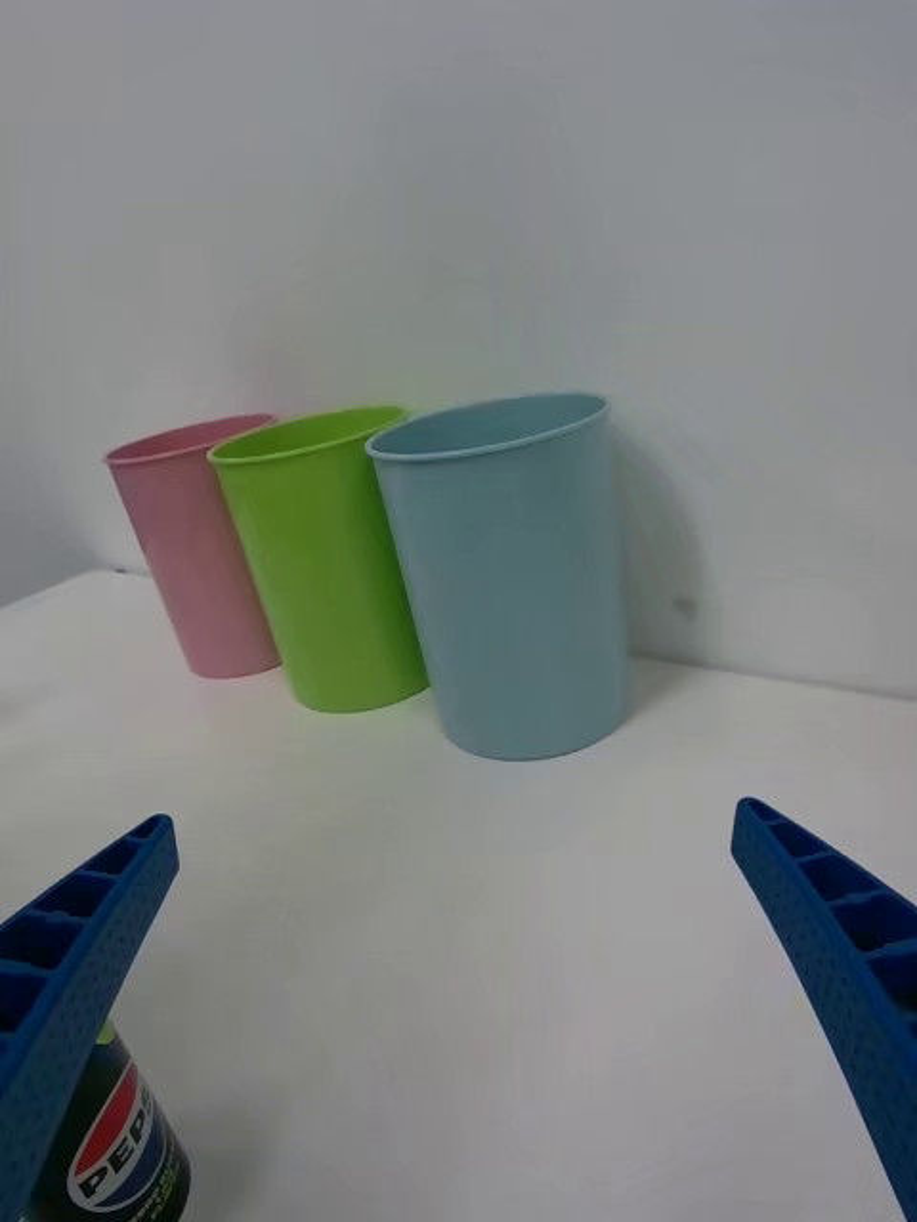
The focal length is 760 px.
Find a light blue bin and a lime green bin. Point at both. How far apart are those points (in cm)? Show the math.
Light blue bin: at (511, 569), depth ≈ 46.4 cm
Lime green bin: at (327, 556), depth ≈ 57.4 cm
Gap across the image ≈ 13.2 cm
Depth gap = 57.4 − 46.4 = 11.0 cm
Straight-line distance = √(gap across the image² + depth gap²) = √(13.2² + 11.0²) = 17.2 cm
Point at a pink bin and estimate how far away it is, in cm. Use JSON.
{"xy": [191, 545], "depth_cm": 67.5}
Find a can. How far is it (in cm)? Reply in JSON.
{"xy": [130, 1154], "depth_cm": 26.9}
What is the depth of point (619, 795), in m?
0.47
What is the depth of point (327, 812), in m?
0.52
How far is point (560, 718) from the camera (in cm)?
51.2
